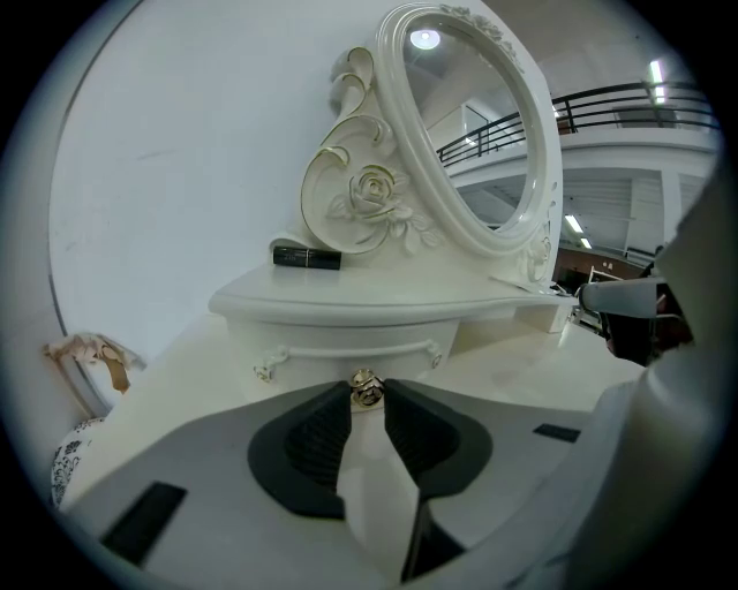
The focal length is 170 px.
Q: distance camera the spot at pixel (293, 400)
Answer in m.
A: Approximately 0.07m.
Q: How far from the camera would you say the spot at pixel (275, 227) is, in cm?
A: Approximately 20cm.
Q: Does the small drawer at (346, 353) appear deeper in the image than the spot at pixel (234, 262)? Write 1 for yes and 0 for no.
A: 0
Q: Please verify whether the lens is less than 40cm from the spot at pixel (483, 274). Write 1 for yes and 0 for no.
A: 1
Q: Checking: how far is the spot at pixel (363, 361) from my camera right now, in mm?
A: Approximately 112mm.
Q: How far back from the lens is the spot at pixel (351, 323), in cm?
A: Approximately 11cm.
